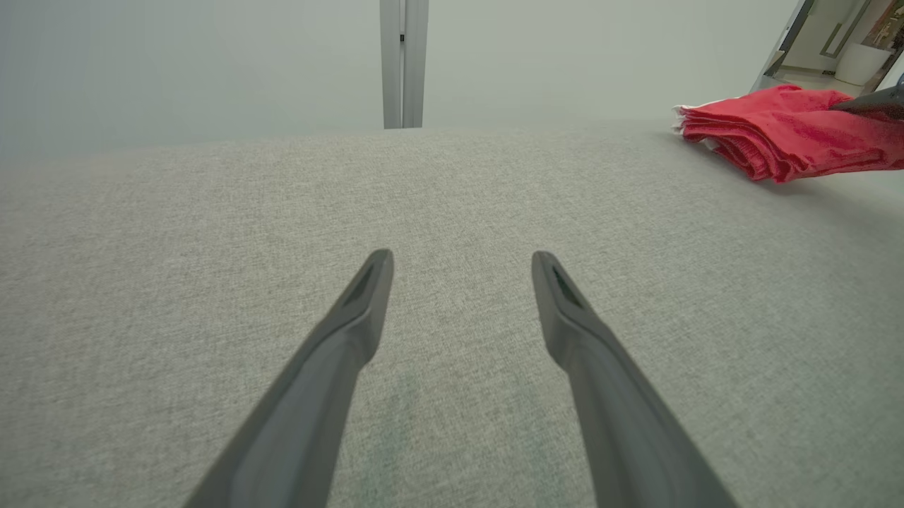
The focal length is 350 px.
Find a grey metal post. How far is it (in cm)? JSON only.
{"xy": [402, 64], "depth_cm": 59.5}
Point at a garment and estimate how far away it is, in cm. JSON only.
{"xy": [783, 130], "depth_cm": 30.6}
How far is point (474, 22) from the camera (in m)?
0.591
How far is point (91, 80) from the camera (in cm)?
45.1
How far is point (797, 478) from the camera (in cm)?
12.9
